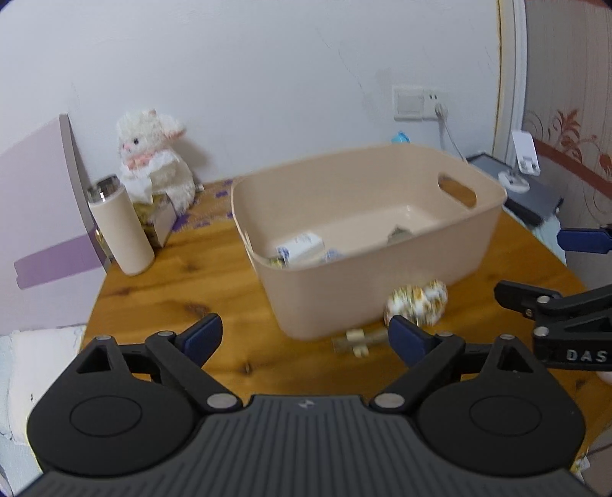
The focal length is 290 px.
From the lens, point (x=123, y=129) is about 42.6 centimetres away.
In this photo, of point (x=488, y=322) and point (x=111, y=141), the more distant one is point (x=111, y=141).
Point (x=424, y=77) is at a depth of 58.1 centimetres.
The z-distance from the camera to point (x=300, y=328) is 25.4 centimetres.
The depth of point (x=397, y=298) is 24.4 centimetres.
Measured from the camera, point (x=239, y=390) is 24.4 centimetres away.
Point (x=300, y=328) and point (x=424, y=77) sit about 67.4 centimetres from each other.
